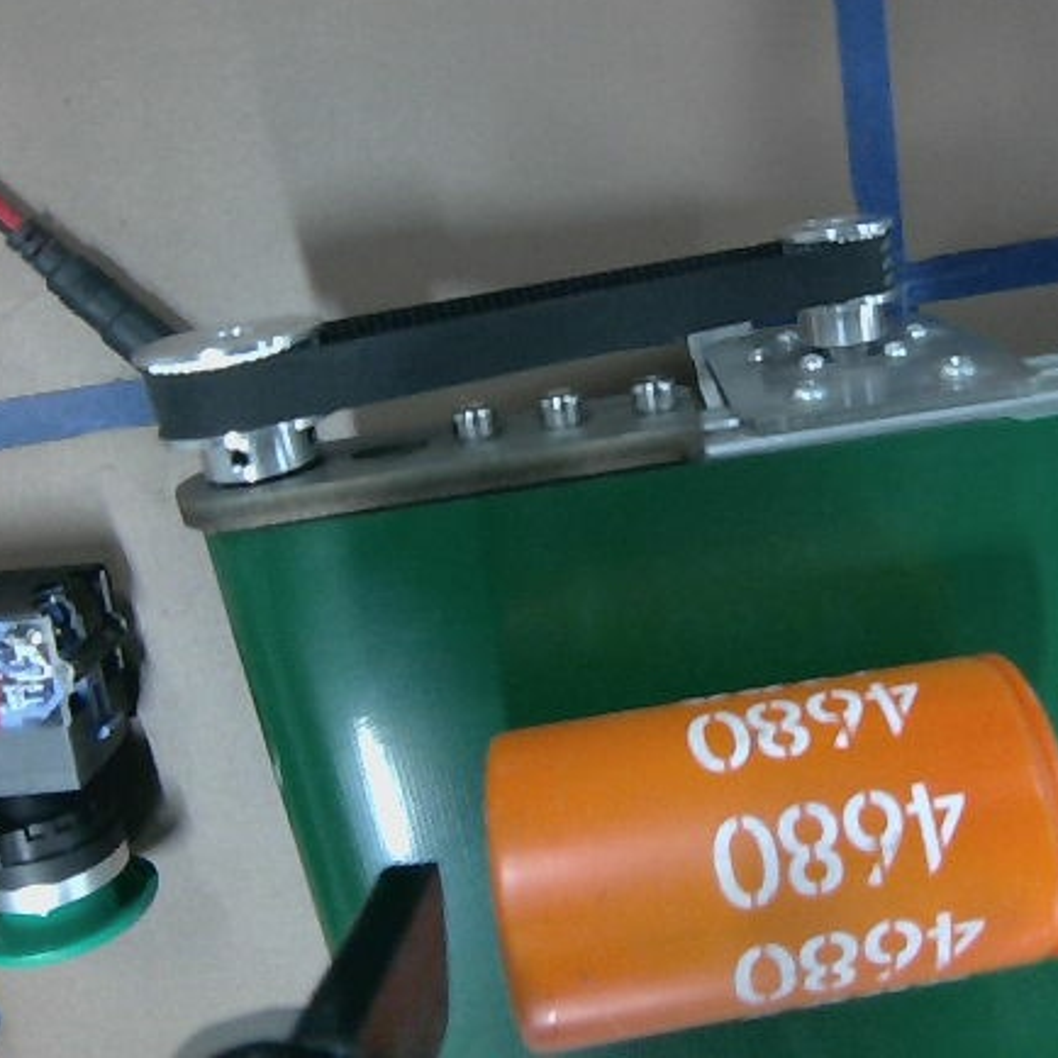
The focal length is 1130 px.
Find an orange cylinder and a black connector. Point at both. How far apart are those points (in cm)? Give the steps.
Orange cylinder: pixel (759, 852), depth ≈ 15.4 cm
Black connector: pixel (125, 325), depth ≈ 22.1 cm
Difference across the image ≈ 14.5 cm
Depth difference = 22.1 − 15.4 = 6.7 cm
Straight-line distance = √(difference across the image² + depth difference²) = √(14.5² + 6.7²) = 16.0 cm
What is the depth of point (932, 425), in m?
0.177
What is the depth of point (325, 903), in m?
0.197
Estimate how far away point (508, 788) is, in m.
0.156
